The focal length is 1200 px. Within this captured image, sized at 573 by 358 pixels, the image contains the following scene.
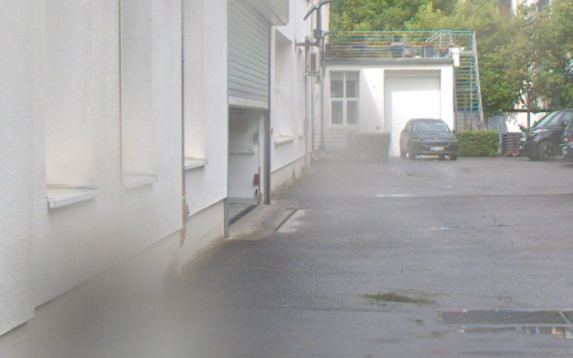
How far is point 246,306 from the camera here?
34.8 feet

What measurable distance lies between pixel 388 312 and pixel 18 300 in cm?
496

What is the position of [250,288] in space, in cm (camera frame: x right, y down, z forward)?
(-35, 100, 1160)

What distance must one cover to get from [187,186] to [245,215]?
7.07 meters

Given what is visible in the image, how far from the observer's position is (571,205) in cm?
2051

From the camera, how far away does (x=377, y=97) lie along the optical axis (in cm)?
5151

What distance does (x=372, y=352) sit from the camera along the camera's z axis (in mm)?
8381

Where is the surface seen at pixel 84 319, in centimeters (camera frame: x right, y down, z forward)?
(-127, 84, 772)

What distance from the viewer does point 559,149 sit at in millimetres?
43446

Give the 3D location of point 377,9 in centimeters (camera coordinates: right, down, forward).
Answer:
(601, -1066, 7881)

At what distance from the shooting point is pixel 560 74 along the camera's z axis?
5761cm

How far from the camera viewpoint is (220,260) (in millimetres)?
13723

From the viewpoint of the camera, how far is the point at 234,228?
57.2 feet

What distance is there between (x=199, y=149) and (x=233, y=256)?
1.24 metres

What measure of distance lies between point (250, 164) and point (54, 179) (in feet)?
47.1

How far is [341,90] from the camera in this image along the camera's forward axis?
5195 centimetres

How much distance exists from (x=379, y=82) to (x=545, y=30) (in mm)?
10032
